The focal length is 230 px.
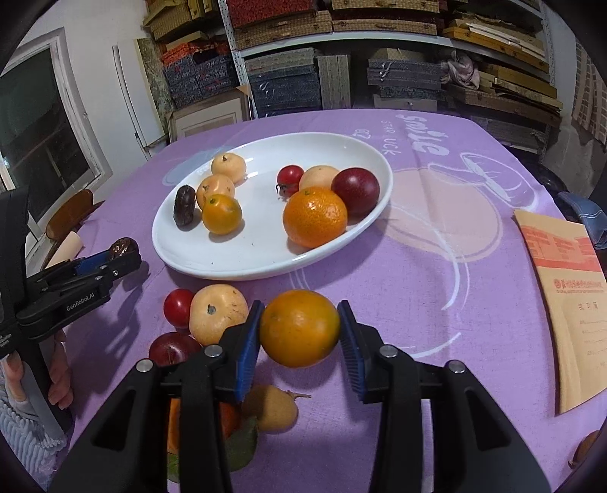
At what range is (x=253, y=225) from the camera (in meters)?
0.223

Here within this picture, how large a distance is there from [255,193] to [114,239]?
251 millimetres

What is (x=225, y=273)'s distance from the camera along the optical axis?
144mm

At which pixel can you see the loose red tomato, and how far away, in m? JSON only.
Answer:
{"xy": [178, 306], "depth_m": 0.148}

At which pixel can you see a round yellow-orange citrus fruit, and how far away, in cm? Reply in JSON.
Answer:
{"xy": [299, 328], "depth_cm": 9.3}

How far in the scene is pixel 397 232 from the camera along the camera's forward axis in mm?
193

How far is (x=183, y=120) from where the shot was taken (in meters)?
1.206

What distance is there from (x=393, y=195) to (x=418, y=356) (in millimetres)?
170

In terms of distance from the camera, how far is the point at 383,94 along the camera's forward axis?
95.0 centimetres

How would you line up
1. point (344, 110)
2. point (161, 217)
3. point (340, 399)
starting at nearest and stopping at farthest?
point (340, 399), point (161, 217), point (344, 110)

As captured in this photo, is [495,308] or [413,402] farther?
[495,308]

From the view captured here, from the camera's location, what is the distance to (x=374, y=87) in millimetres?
963

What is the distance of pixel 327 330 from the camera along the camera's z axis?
9.6cm

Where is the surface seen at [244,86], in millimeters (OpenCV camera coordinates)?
(-310, -920, 1050)

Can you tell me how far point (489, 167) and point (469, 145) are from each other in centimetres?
8.8

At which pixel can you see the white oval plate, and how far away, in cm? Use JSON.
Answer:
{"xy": [227, 261], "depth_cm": 19.3}

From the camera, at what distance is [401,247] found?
182 millimetres

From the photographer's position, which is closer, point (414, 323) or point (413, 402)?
point (413, 402)

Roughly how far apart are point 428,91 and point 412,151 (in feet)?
3.305

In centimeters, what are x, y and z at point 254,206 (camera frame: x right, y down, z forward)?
(-4.9, -4.6, 24.6)
